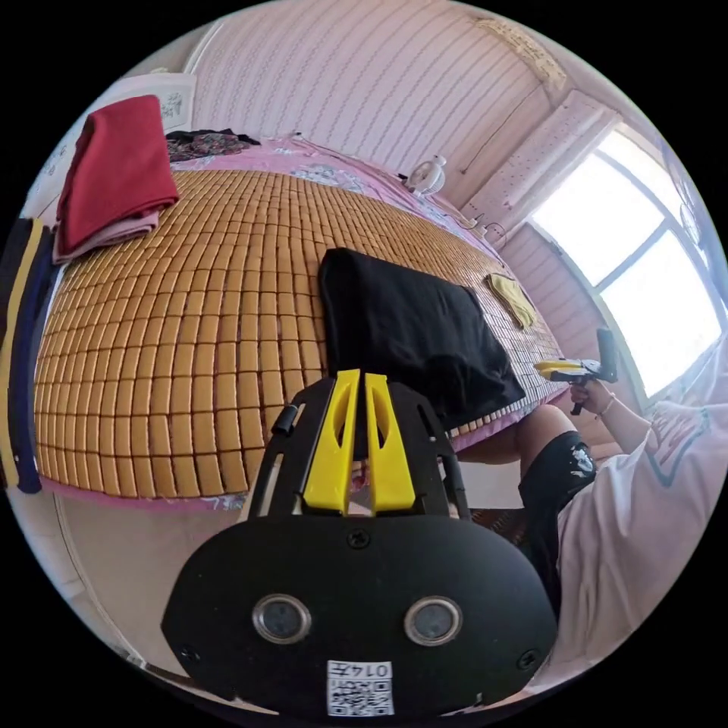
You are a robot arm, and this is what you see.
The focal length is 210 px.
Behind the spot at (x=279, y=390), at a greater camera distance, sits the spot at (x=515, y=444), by 0.35 metres.
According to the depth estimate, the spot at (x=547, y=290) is 1.52 metres from the camera.
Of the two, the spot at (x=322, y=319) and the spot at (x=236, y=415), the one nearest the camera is the spot at (x=236, y=415).
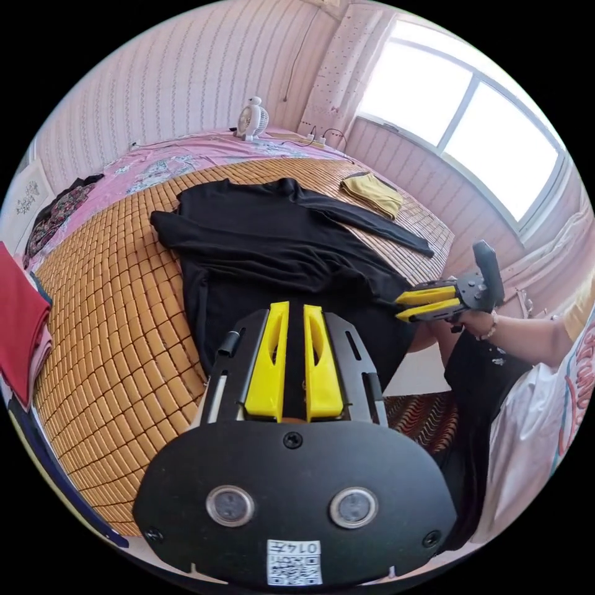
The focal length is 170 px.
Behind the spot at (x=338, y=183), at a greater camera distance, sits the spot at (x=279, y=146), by 0.20 metres.
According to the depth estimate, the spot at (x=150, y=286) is 0.28 metres from the camera.
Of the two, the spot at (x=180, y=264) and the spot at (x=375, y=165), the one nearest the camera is the spot at (x=180, y=264).
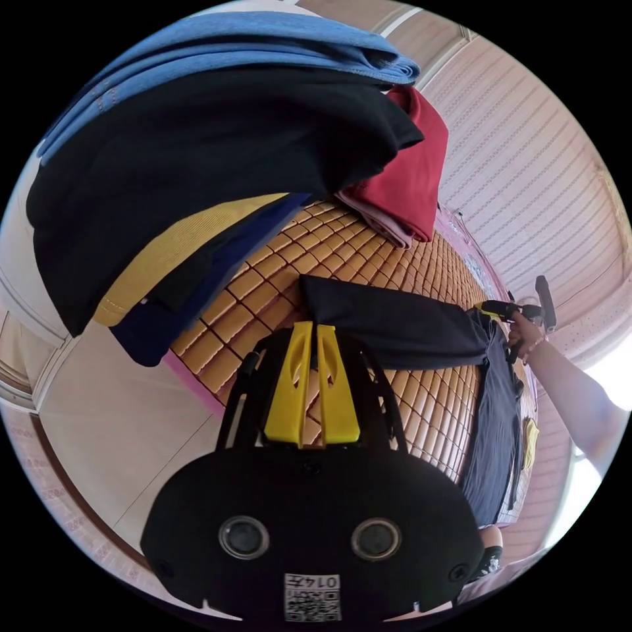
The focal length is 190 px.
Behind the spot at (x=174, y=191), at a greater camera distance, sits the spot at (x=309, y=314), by 0.25 metres.
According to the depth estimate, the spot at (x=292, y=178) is 0.13 metres from the camera.
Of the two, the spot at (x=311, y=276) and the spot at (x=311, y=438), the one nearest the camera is the spot at (x=311, y=438).
